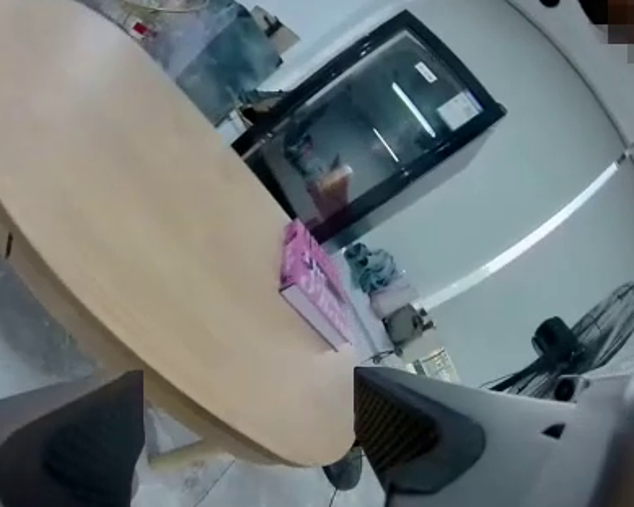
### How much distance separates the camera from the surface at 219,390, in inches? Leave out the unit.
6.6

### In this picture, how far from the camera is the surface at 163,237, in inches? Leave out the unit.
7.8

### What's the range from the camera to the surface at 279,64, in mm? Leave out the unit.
1358

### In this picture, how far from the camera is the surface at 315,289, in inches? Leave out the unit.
15.3

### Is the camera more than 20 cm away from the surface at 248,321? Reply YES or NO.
YES

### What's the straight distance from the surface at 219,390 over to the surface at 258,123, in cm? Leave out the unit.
66.6

